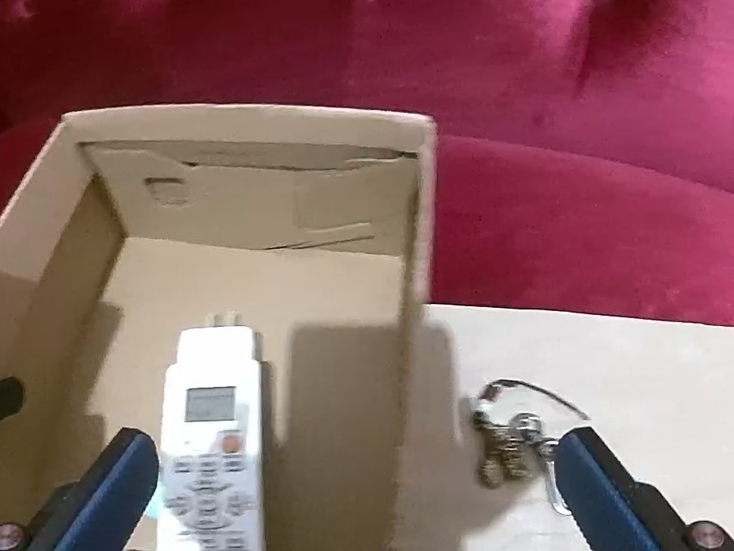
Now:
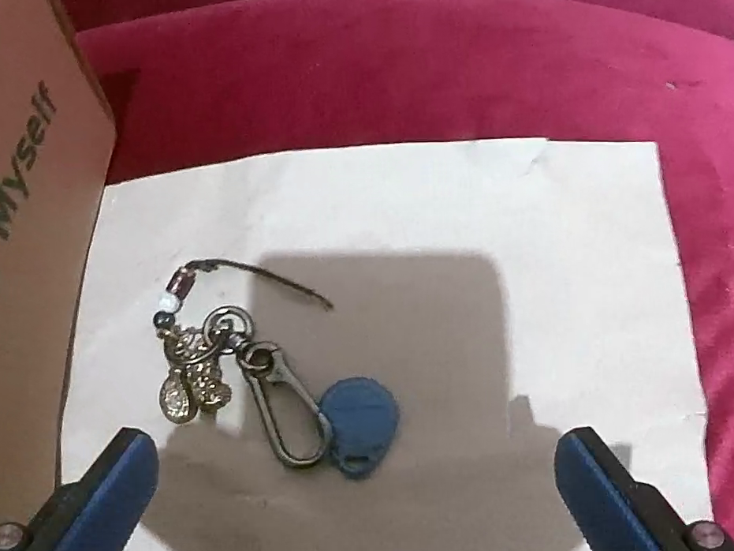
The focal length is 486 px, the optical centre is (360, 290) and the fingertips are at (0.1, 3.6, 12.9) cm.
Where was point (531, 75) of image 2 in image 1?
[689, 261]
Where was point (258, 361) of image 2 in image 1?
[548, 450]
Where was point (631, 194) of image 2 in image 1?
out of view
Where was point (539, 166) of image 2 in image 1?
[695, 340]
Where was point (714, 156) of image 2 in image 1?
out of view
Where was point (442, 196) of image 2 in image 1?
[643, 356]
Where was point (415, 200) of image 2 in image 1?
[629, 356]
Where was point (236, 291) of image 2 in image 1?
[530, 403]
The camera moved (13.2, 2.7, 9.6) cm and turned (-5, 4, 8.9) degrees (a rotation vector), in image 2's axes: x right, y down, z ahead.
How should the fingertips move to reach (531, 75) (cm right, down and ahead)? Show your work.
In image 1: (689, 261)
Lens distortion: too large to triangulate
Depth: about 22.9 cm
Right of the camera: about 9.1 cm
Down from the camera: about -11.5 cm
From the fingertips = (right, down, depth) - fingertips = (9.1, -11.5, 22.9) - (0.1, 3.6, 12.9) = (9.0, -15.1, 10.0) cm
Between the fingers? no
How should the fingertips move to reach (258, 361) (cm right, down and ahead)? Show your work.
In image 1: (548, 450)
Lens distortion: too large to triangulate
Depth: about 16.6 cm
Right of the camera = (x - centre x) * depth / focal length = (258 - 360) * 16.6 / 486 = -3.5 cm
Down from the camera = (y - centre y) * depth / focal length = (361 - 290) * 16.6 / 486 = 2.4 cm
From the fingertips = (right, down, depth) - fingertips = (-3.5, 2.4, 16.6) - (0.1, 3.6, 12.9) = (-3.6, -1.2, 3.7) cm
Between the fingers? no
